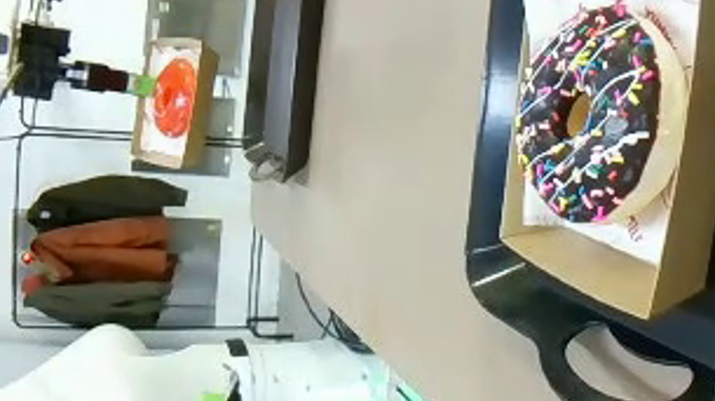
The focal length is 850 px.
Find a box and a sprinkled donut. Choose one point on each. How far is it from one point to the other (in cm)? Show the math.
Box: at (643, 289), depth ~ 32.7 cm
Sprinkled donut: at (608, 57), depth ~ 34.2 cm
Difference in the image plane ~ 9.4 cm
Depth difference = 34.2 - 32.7 = 1.5 cm
Total distance = sqrt(difference in the image plane**2 + depth difference**2) = sqrt(9.4**2 + 1.5**2) = 9.5 cm
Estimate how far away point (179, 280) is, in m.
4.310
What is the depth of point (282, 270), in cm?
450.7
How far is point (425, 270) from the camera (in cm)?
62.0
